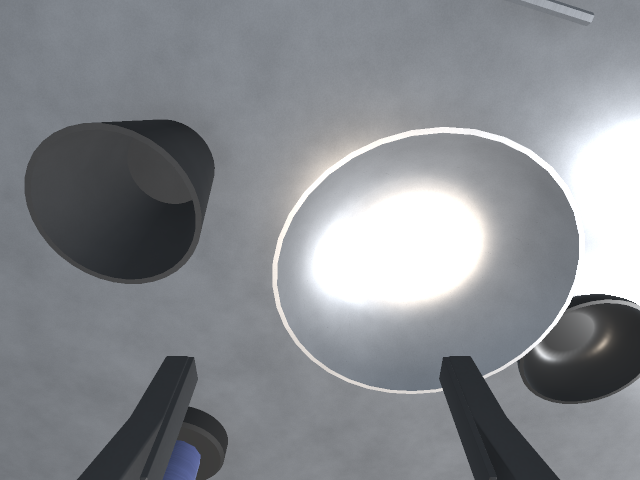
(1) Give the depth of the cup @ (121, 196) relative to the camera. Reply in plain English.
Solution: That's 25.9 centimeters.
(2) Is the surface at (314, 24) more in the foreground than the surface at (289, 362)?
Solution: Yep.
(3) What distance is there between the surface at (512, 224) and the surface at (544, 287)? Reply in plain English.
Solution: 4.7 centimeters or so.
(4) How far is the bowl @ (427, 258) from me, looking through this camera? Reply in plain English.
Solution: Somewhere near 30.1 centimeters.
(5) Please tell me the depth of the surface at (432, 186) as seen from the camera. Reply in plain English.
Solution: I'd say 27.4 centimeters.
(6) Is the surface at (500, 272) more distant from the camera than 20 centimeters?
Solution: Yep.
(7) Measure the straight-line distance from the cup @ (121, 196) to the bowl @ (427, 258). Reply in plain English.
Solution: Estimated: 21.5 centimeters.
(8) For this image, determine the depth of the surface at (478, 342). Reply in plain English.
Solution: Roughly 29.9 centimeters from the viewpoint.
